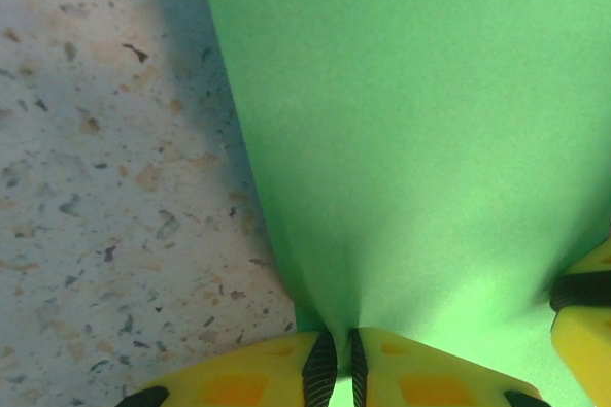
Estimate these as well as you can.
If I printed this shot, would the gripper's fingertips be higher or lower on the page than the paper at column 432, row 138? lower
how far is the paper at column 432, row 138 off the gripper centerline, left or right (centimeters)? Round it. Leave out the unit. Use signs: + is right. 2
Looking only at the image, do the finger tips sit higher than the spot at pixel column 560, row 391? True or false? true
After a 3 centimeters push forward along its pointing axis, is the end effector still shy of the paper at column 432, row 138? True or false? false
